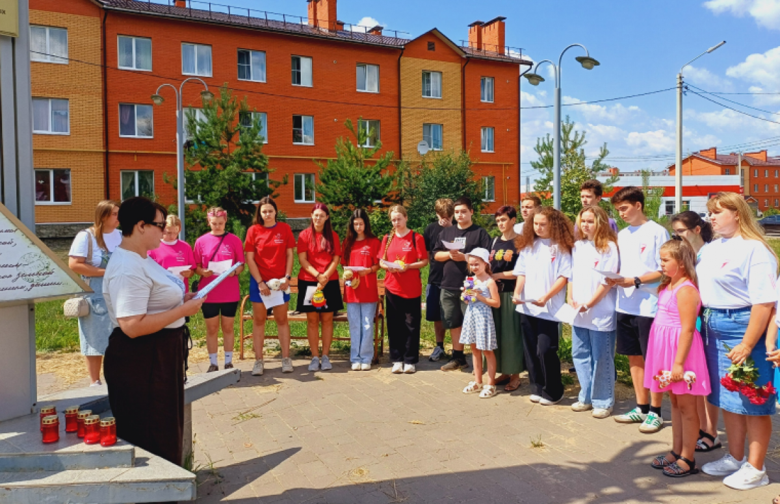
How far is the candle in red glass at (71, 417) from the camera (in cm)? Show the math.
Opposite edges: (71, 406), (71, 432)
Real size ≈ 14.0 cm
Size in the image = 432 - 406 = 26 px
Focal length ≈ 620 px
Distance = focal length · real size / size in the image = 620 · 14.0 / 26 = 333.8 cm
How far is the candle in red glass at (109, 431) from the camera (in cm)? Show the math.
Opposite edges: (107, 417), (108, 446)
Real size ≈ 14.4 cm
Size in the image = √((108 - 107)² + (446 - 417)²) = 29 px
Distance = focal length · real size / size in the image = 620 · 14.4 / 29 = 307.9 cm
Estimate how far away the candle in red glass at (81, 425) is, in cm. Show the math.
Opposite edges: (87, 409), (77, 437)
Real size ≈ 15.3 cm
Size in the image = √((87 - 77)² + (437 - 409)²) = 30 px
Distance = focal length · real size / size in the image = 620 · 15.3 / 30 = 316.2 cm
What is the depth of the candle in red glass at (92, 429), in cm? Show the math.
Opposite edges: (91, 414), (91, 444)
Real size ≈ 14.8 cm
Size in the image = 444 - 414 = 30 px
Distance = focal length · real size / size in the image = 620 · 14.8 / 30 = 305.9 cm
